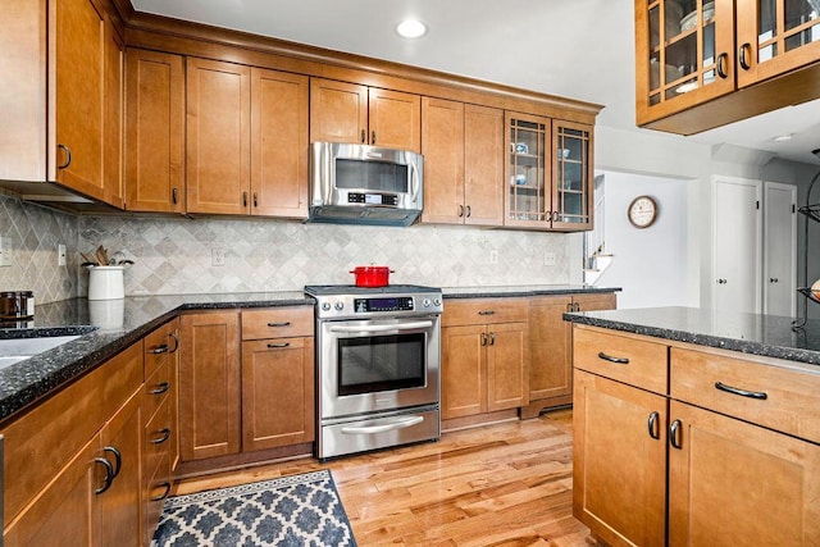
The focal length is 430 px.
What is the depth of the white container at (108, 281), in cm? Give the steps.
Edges: (88, 283), (124, 283)
Actual size ~ 19.2 cm
Apparent size = 124 - 88 = 36 px
Depth = focal length * actual size / apparent size = 430 * 19.2 / 36 = 229.3 cm
